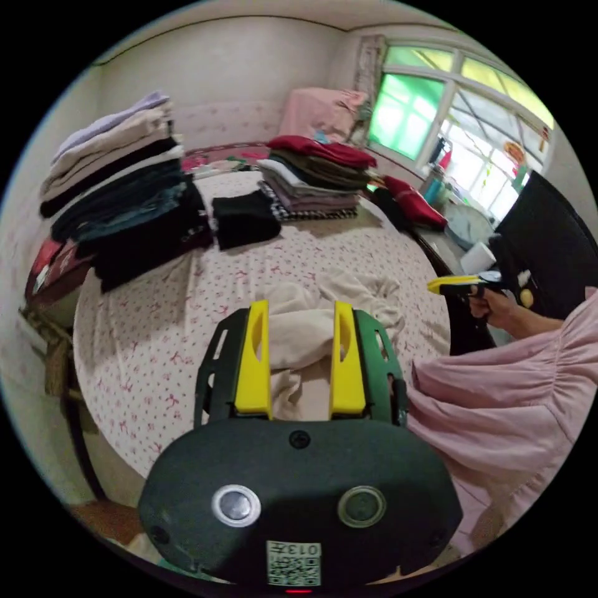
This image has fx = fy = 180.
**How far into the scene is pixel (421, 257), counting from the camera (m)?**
0.641m

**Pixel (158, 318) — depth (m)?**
0.345m

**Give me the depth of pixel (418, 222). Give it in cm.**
67.7cm

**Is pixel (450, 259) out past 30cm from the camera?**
Yes

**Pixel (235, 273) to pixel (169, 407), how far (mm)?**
358mm

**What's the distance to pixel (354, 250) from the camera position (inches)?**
22.7in

